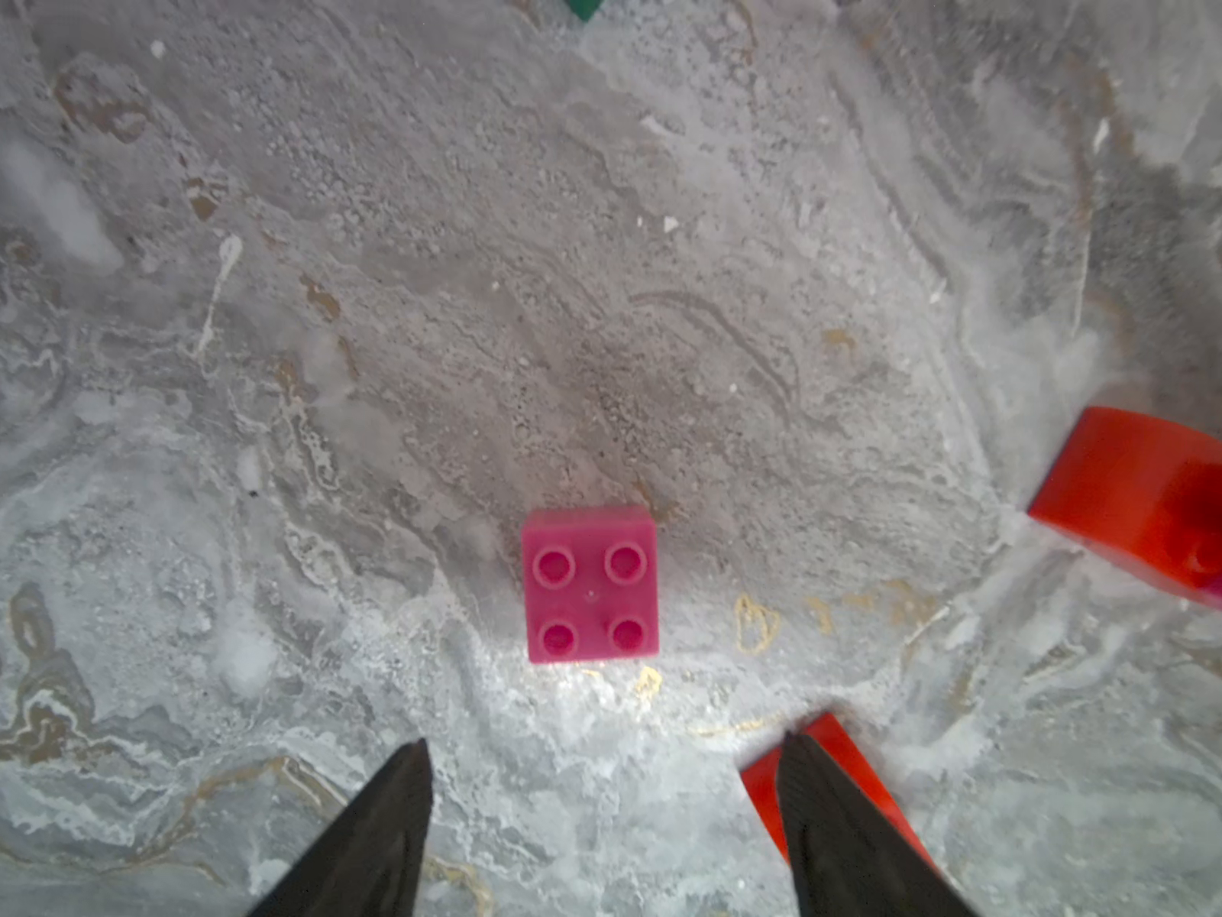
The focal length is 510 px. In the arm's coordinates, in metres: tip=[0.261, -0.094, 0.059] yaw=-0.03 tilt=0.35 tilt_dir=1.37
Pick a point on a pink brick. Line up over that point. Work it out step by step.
Pink brick: at (589, 586)
Spot straight below the gripper: (595, 646)
Error right in the picture ≈ -0.002 m
Error up in the picture ≈ 0.023 m
Picture right, in the arm's axes = (cos(yaw), sin(yaw)) = (cos(-0.03), sin(-0.03)) = (1.000, -0.030)
Picture up, in the arm's axes = (-sin(yaw), cos(yaw)) = (0.030, 1.000)
Move = error right × picture right + error up × picture up = -0.002 × (1.000, -0.030) + 0.023 × (0.030, 1.000) = (-0.001, 0.023) m
Goal = tip + move = (0.261, -0.094) + (-0.001, 0.023) = (0.260, -0.071) m
Distance to move = √((-0.001)² + 0.023²) = 0.023 m
Lined up to begin with (within 0.02 m)? 0.023 ≥ 0.02, so no
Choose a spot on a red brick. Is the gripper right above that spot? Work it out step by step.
Red brick: at (1147, 502)
Spot straight below the gripper: (595, 646)
Error right in the picture ≈ 0.133 m
Error up in the picture ≈ 0.039 m
Picture right, in the arm's axes = (cos(yaw), sin(yaw)) = (cos(-0.03), sin(-0.03)) = (1.000, -0.030)
Picture up, in the arm's axes = (-sin(yaw), cos(yaw)) = (0.030, 1.000)
Move = error right × picture right + error up × picture up = 0.133 × (1.000, -0.030) + 0.039 × (0.030, 1.000) = (0.134, 0.035) m
Goal = tip + move = (0.261, -0.094) + (0.134, 0.035) = (0.395, -0.059) m
Distance to move = √(0.134² + 0.035²) = 0.138 m
Lined up (within 0.02 m)? 0.138 ≥ 0.02, so no
